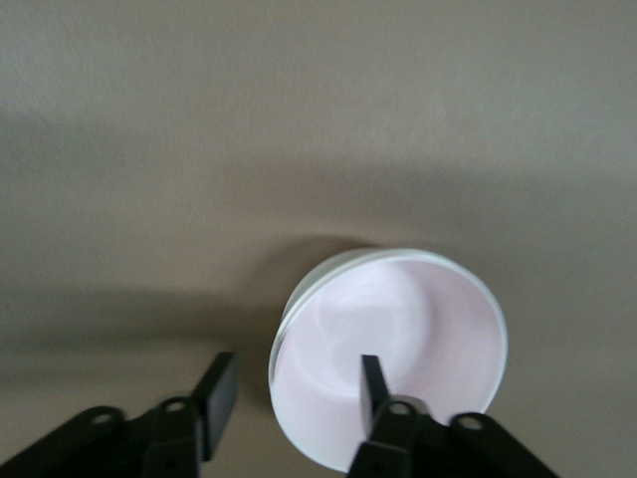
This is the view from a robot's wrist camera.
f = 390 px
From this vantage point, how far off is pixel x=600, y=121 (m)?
Looks like 0.221 meters.
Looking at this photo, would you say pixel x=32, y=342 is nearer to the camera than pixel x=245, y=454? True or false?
True
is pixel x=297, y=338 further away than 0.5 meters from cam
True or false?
False
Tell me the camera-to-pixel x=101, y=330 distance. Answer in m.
Its depth is about 0.193 meters.
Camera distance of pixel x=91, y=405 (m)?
Somewhere near 0.201 meters.
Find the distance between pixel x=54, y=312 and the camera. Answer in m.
I'd estimate 0.187 meters.
